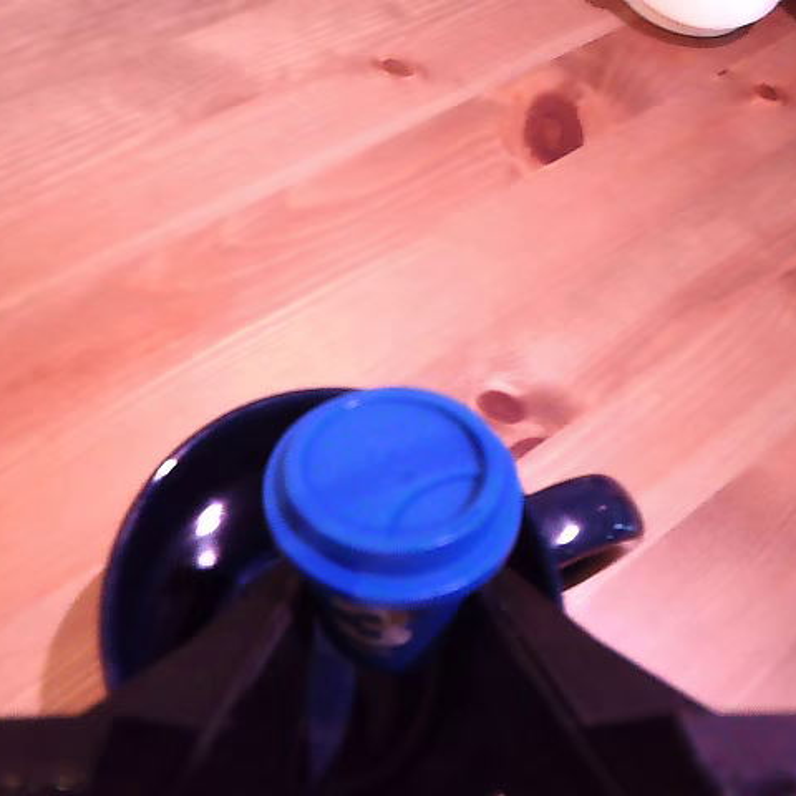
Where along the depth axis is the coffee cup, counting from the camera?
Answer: Roughly 149 mm.
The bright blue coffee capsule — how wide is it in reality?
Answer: Roughly 30 mm.
